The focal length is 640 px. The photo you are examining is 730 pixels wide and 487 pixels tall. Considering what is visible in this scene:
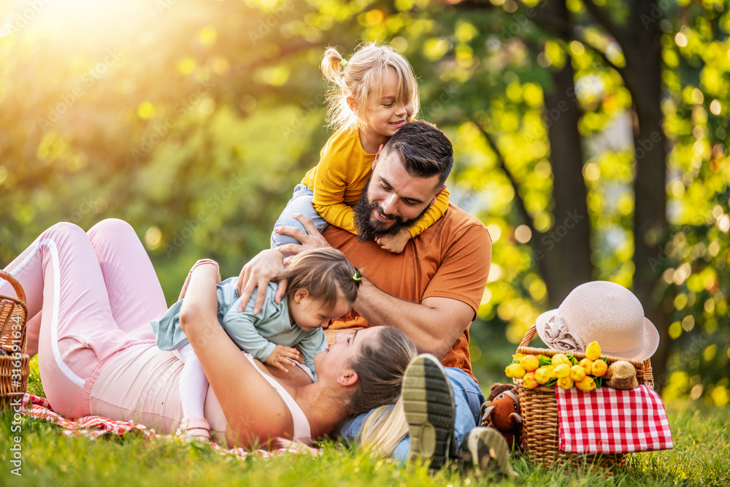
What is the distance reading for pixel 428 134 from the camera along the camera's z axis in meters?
3.29

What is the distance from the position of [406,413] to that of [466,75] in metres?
6.02

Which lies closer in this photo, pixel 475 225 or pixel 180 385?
pixel 180 385

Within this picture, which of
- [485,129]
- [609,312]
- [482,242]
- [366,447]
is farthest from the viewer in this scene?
[485,129]

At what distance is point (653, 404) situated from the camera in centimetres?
274

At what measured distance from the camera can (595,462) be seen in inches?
108

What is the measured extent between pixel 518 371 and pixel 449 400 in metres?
0.67

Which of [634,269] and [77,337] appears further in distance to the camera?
[634,269]

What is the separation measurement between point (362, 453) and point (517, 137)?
31.1ft

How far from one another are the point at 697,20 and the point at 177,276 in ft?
30.4

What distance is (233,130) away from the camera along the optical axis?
40.2 ft

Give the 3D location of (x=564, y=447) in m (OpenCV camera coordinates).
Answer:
(0.82, 0.84, 2.64)

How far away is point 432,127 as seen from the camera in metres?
3.36

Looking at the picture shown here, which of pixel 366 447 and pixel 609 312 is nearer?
pixel 366 447

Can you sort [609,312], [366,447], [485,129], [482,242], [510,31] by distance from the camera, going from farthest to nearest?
1. [485,129]
2. [510,31]
3. [482,242]
4. [609,312]
5. [366,447]

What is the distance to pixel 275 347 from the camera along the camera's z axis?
2.71 m

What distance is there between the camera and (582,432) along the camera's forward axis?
8.72 ft

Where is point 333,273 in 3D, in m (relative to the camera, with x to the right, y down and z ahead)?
(-0.13, 0.13, 2.73)

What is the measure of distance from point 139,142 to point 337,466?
687 centimetres

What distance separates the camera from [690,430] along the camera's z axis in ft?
12.8

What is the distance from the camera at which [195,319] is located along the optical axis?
2.53 metres

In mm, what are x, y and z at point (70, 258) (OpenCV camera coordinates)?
(-1457, 72, 3160)

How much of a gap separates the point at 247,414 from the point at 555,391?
4.24 ft
